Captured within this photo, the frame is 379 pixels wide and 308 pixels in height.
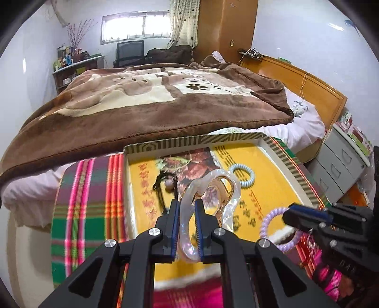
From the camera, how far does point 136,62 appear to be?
1.69 meters

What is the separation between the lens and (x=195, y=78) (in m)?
0.96

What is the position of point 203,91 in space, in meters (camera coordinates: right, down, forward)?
(0.083, -0.424, 0.750)

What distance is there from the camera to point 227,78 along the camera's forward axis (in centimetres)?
120.8

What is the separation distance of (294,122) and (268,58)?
47.62 inches

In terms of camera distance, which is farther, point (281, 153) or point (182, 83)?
point (182, 83)

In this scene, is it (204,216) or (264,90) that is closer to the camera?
(204,216)

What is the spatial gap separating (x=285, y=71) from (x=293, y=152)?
3.892 feet

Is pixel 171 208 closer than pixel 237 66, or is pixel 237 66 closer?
pixel 171 208

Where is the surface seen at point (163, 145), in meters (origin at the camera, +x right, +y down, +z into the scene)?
(-0.048, -0.038, 0.272)

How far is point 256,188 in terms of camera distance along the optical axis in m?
0.25

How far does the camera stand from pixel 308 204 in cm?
21.6

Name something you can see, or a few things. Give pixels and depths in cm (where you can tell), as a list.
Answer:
- yellow-lined cardboard tray (282,154): 28.5 cm
- dark cord pendant (168,187)

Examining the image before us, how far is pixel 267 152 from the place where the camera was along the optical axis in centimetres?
32.6

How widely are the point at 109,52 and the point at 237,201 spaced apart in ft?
8.41

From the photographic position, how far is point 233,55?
1.46 meters

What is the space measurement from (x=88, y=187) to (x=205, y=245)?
0.24m

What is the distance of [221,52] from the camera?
140.6 centimetres
